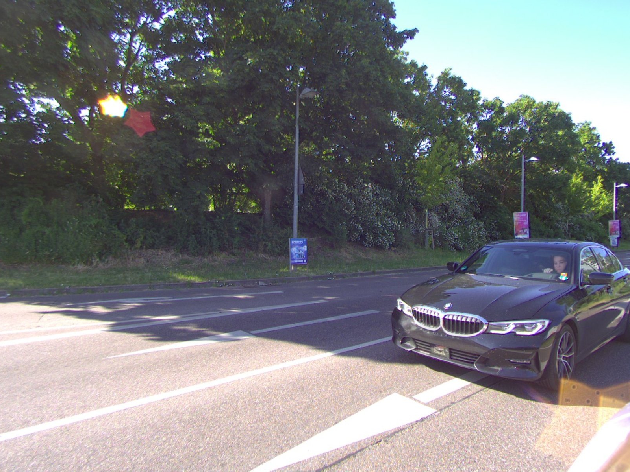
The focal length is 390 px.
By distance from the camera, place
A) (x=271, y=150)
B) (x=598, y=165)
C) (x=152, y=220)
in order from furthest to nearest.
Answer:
(x=598, y=165) → (x=271, y=150) → (x=152, y=220)

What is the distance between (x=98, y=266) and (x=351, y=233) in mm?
12159

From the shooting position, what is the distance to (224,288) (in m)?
10.4

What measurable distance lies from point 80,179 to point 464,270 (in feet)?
47.3

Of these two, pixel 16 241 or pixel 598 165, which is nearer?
pixel 16 241

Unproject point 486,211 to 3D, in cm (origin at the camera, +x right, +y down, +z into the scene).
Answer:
(1325, -184, 3069)

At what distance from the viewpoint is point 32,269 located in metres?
10.9

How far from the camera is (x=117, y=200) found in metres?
17.0

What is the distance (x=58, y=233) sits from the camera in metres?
11.9

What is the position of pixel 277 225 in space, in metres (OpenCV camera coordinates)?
(-1.61, -0.43, 16.47)

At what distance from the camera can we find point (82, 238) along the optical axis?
38.5ft

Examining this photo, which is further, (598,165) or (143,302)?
(598,165)

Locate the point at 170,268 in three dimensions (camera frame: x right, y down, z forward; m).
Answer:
(-4.70, 1.03, 12.54)

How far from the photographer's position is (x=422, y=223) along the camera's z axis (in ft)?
81.4

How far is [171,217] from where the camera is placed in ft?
54.1

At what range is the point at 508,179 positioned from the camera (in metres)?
31.6

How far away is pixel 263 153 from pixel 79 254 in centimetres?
784

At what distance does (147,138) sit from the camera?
1197 cm

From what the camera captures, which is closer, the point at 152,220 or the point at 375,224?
the point at 152,220

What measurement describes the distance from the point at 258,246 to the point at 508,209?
890 inches

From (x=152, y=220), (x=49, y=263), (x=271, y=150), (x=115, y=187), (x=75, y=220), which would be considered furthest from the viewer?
(x=115, y=187)

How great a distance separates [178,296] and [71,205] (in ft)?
25.0

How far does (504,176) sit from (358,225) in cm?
2042
